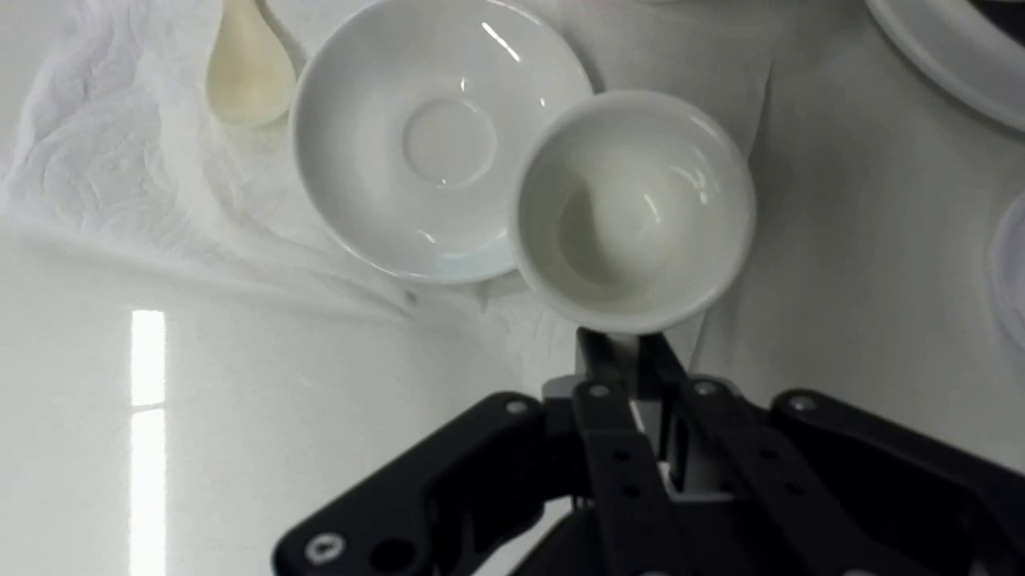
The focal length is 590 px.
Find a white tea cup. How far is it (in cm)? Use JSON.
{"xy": [632, 211], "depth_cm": 18.9}
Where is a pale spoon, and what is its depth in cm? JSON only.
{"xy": [251, 79], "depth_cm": 23.7}
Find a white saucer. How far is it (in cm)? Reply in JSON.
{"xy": [448, 143], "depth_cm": 23.6}
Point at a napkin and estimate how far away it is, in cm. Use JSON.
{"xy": [121, 161], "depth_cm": 23.6}
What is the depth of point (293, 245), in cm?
23.5
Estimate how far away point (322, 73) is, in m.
0.226
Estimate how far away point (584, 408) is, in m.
0.121
